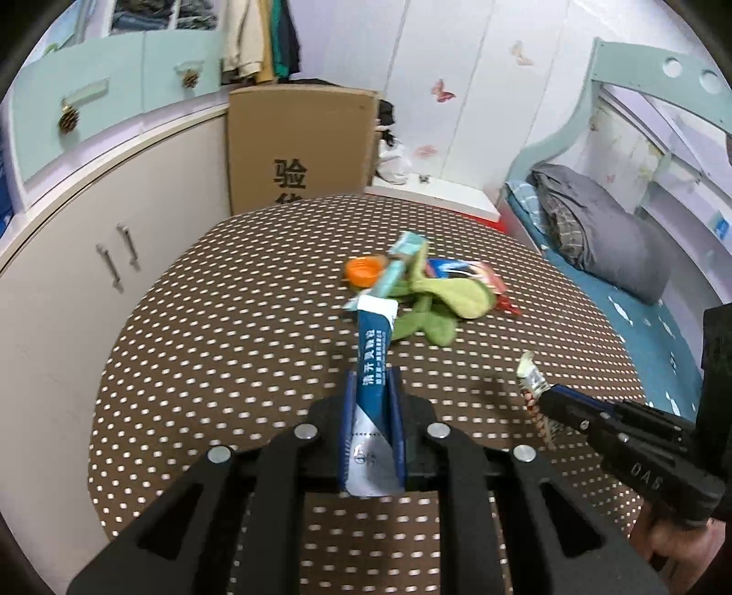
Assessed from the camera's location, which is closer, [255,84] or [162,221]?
[162,221]

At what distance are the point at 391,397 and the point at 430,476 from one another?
0.04 meters

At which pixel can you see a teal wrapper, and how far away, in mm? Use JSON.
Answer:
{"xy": [397, 270], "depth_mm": 240}

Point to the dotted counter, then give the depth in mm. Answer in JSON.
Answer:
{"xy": [229, 330], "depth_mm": 201}

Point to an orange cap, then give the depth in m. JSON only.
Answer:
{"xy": [362, 271], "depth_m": 0.239}

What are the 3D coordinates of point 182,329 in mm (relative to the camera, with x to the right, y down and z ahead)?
(-148, 19, 192)

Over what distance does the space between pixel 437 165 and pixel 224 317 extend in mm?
1496

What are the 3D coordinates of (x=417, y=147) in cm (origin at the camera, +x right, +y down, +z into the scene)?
(26.8, -84.5, 131.8)

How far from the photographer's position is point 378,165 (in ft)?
3.95

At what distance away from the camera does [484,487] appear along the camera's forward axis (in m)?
0.05

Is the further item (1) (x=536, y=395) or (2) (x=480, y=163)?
(2) (x=480, y=163)

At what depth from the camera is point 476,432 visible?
0.17 m

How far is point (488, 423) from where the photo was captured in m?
0.18

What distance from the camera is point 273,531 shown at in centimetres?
4.0

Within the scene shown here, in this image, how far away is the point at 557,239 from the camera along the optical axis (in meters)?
1.01

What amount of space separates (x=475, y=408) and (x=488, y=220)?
127.4 centimetres

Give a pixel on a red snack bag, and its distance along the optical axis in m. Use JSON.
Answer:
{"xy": [476, 275], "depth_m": 0.263}

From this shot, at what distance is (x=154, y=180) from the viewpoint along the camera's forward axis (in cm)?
46.4

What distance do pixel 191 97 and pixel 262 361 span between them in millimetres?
881

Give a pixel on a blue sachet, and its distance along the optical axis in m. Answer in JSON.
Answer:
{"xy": [374, 366], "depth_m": 0.122}

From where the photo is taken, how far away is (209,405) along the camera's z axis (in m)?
0.16

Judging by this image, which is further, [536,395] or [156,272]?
[156,272]
